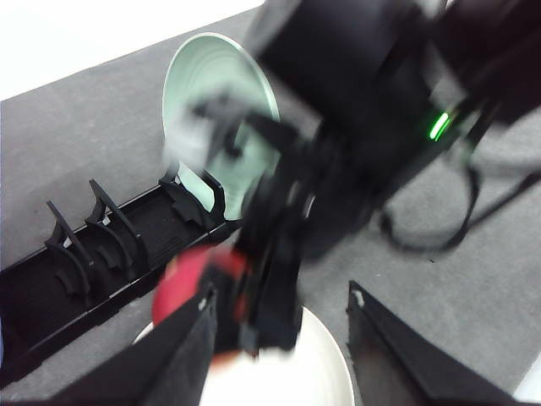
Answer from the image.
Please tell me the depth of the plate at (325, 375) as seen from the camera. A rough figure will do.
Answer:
34 centimeters.
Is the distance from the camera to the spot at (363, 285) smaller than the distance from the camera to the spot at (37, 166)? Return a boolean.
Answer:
True
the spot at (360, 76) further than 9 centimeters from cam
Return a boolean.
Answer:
True
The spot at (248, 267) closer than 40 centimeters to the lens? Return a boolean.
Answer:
True
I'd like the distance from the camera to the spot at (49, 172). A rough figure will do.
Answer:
I'd say 53 centimeters.
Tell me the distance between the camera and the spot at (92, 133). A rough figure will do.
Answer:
Looks like 58 centimeters.
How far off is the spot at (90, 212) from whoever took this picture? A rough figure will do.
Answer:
Somewhere near 48 centimeters.
